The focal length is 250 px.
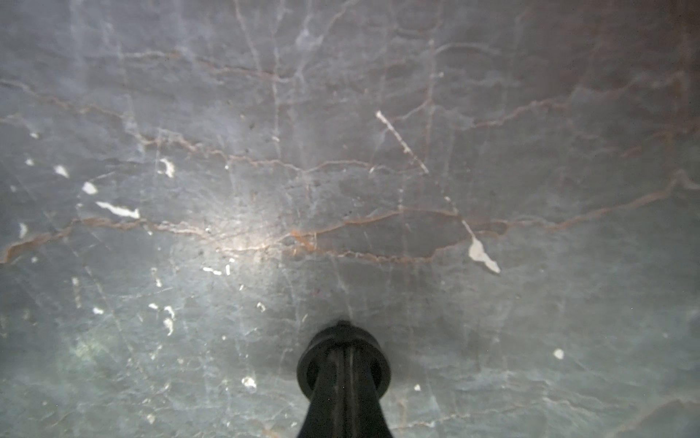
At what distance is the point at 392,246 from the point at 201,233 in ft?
0.22

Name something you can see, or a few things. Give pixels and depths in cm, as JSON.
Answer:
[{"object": "round black plug", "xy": [382, 370], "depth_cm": 9.3}]

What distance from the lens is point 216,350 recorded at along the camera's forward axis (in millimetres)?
98

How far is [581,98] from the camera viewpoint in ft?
0.24

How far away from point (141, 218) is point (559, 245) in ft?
0.47

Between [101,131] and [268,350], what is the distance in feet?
0.29

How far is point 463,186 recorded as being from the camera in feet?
0.26

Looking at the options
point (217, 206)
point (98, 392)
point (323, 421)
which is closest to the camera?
point (323, 421)

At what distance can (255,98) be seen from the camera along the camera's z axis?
0.07 m

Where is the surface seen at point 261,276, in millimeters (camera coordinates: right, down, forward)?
(-29, 20, 89)

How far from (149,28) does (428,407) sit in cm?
16.0

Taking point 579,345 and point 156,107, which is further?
point 579,345

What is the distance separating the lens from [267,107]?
7.3cm

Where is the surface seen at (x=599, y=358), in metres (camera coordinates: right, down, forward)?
(0.104, 0.053, 0.099)

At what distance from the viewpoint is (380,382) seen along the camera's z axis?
9.5 cm

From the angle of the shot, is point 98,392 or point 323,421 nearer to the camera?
point 323,421

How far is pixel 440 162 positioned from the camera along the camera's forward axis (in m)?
0.08

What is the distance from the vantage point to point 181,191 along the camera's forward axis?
0.08 meters
